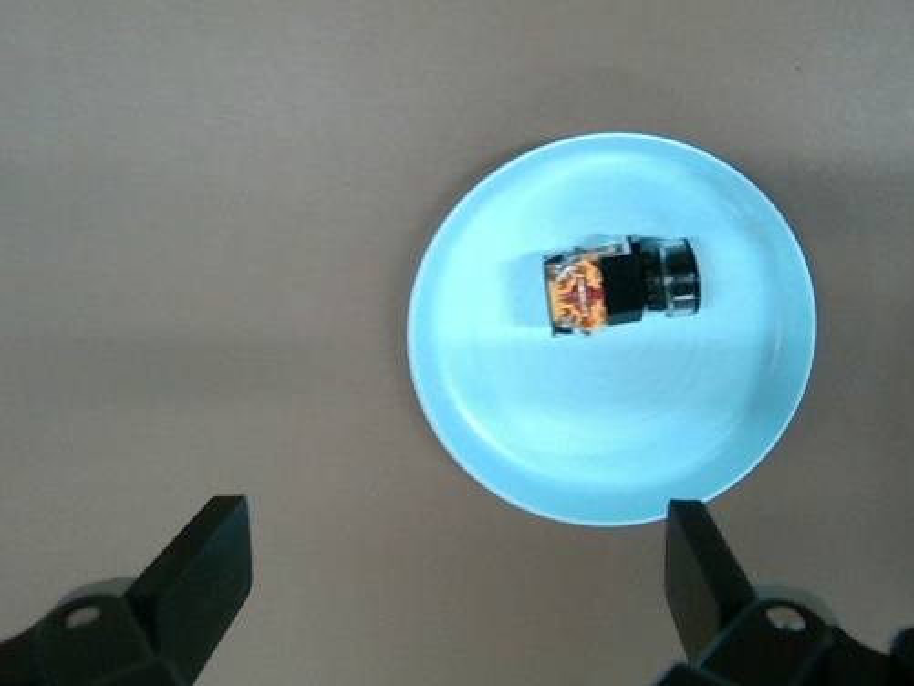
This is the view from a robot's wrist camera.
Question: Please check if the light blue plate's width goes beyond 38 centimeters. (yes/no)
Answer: No.

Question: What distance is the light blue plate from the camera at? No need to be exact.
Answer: The distance from the camera to the light blue plate is 35 centimeters.

